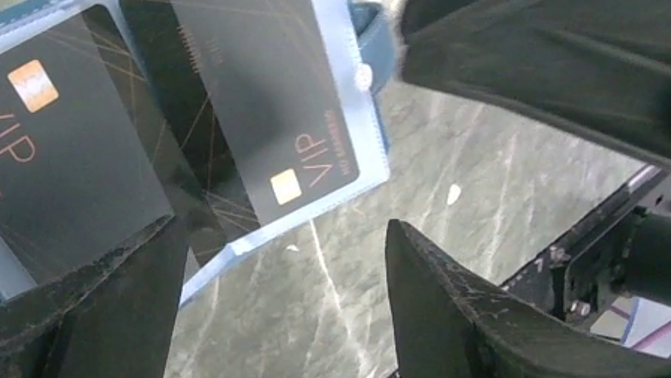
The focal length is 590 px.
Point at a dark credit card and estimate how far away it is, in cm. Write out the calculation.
Location: (229, 45)
Edges: (168, 119), (327, 60)
Span in pixels = sqrt((327 - 168)**2 + (119 - 60)**2) = 170 px
Real span ~ 5.4 cm
Distance = focal length * real span / span in pixels = 590 * 5.4 / 170 = 18.7 cm
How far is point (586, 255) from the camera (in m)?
0.389
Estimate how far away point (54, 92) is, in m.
0.148
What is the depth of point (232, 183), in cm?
18.8
